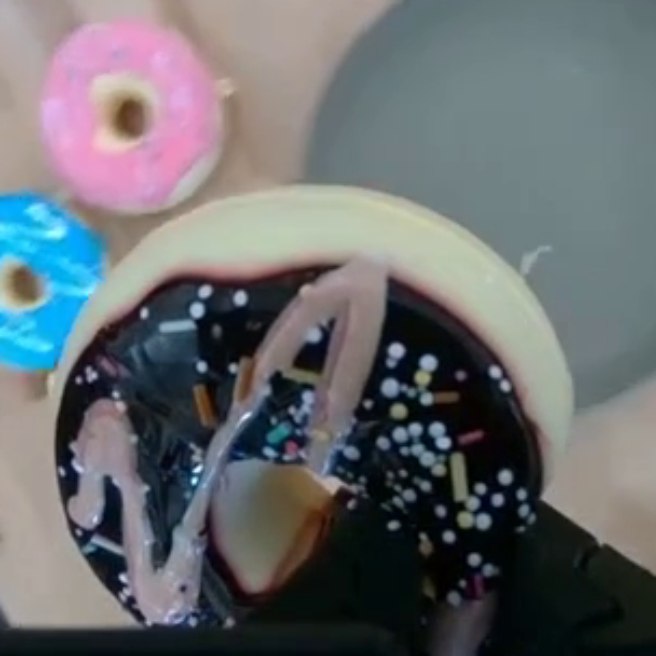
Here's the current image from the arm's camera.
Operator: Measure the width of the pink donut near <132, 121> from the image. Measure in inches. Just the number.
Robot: 3.2
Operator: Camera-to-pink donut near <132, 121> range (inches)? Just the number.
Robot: 12.3
